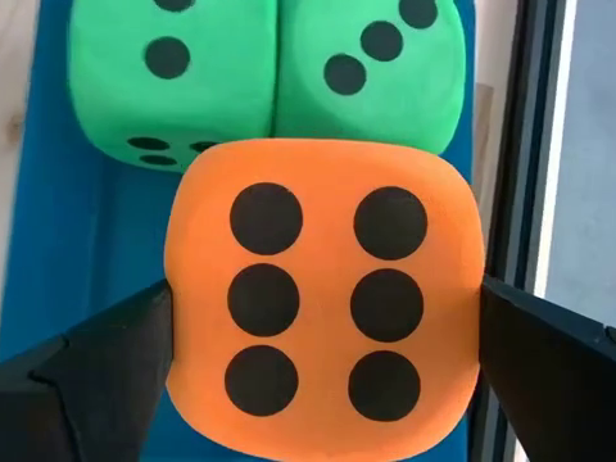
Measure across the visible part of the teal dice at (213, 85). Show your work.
Physical span ≈ 15.8 cm
Endpoints: (69, 85), (465, 85)
Span in the image = 465 − 69 = 396 px
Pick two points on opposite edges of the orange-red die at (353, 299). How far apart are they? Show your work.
Physical span ≈ 7.2 cm
Endpoints: (175, 299), (478, 299)
Span in the image = 478 − 175 = 303 px
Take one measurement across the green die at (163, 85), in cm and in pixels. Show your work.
Physical span ≈ 7.8 cm
Endpoints: (69, 85), (275, 85)
Span in the image = 275 − 69 = 206 px
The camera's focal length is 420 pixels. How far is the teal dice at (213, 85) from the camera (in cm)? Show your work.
Depth = focal length × physical span / span in the image = 420 × 15.8 / 396 = 16.8 cm
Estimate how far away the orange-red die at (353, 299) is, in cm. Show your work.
Depth = focal length × physical span / span in the image = 420 × 7.2 / 303 = 10.0 cm
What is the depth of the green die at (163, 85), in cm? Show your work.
Depth = focal length × physical span / span in the image = 420 × 7.8 / 206 = 15.9 cm
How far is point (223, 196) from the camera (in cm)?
9.9
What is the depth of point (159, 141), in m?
0.174
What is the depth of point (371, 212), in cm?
9.8
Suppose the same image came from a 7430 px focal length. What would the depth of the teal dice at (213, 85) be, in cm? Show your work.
Depth = focal length × physical span / span in the image = 7430 × 15.8 / 396 = 296.4 cm
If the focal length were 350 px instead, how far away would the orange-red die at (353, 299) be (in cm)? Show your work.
Depth = focal length × physical span / span in the image = 350 × 7.2 / 303 = 8.3 cm
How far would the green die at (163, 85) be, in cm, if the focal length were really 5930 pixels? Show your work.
Depth = focal length × physical span / span in the image = 5930 × 7.8 / 206 = 224.5 cm
